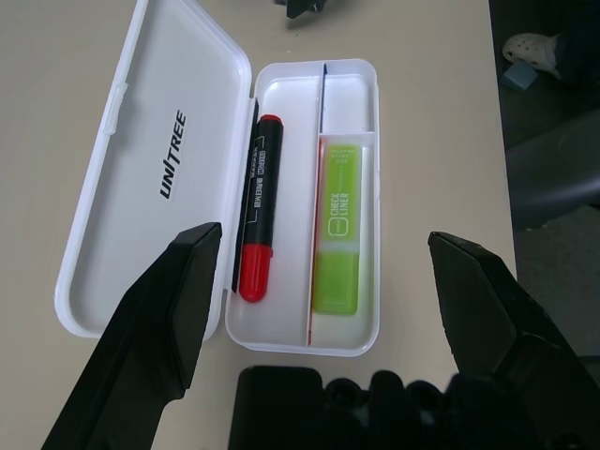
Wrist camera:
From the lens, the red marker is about 218 mm away.
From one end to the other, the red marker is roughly 123 mm.
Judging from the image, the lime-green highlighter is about 105 mm long.
